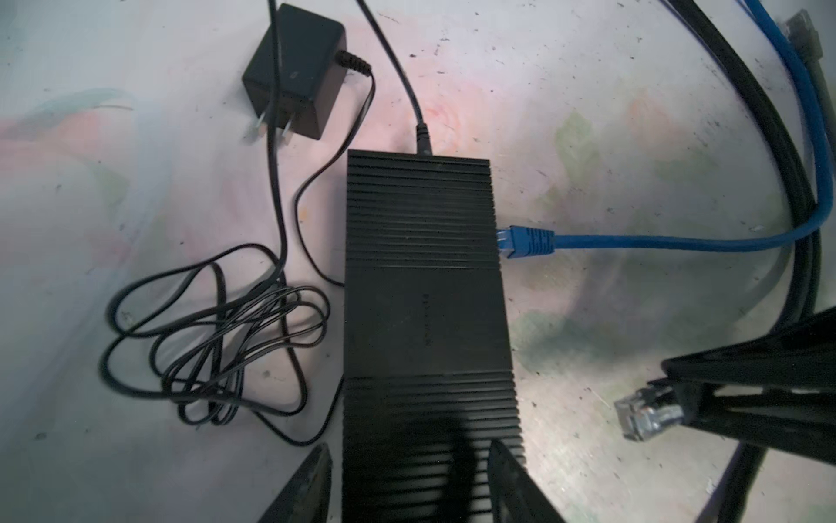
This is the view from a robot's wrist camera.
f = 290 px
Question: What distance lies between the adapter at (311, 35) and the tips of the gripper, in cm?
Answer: 17.9

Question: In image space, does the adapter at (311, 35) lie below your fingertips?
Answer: no

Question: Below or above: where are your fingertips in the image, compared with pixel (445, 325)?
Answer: below

